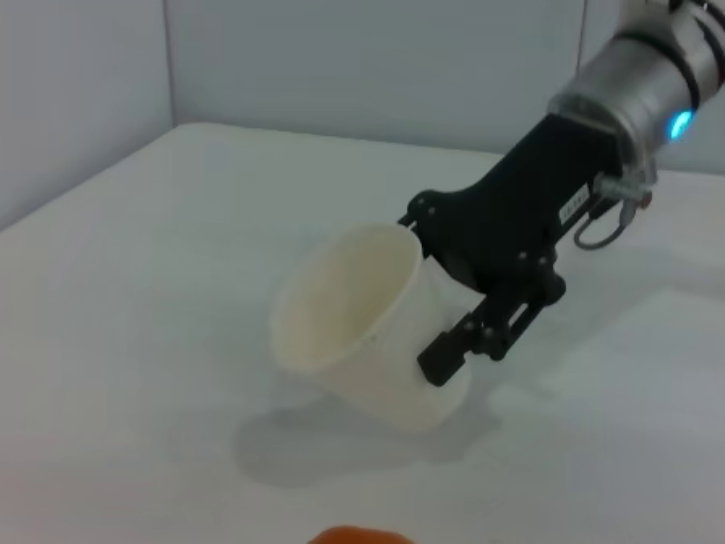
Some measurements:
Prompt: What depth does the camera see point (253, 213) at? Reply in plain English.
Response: The camera is separated from point (253, 213) by 75.9 cm.

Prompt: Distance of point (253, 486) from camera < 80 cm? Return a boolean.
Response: True

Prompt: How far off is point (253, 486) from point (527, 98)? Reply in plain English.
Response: Point (253, 486) lies at a distance from point (527, 98) of about 54.3 cm.

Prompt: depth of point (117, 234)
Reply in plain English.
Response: Point (117, 234) sits 71.0 cm from the camera.

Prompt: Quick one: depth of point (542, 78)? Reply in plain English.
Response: Point (542, 78) lies at roughly 87.6 cm from the camera.

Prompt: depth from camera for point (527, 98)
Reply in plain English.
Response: Point (527, 98) appears at a camera distance of 88.6 cm.

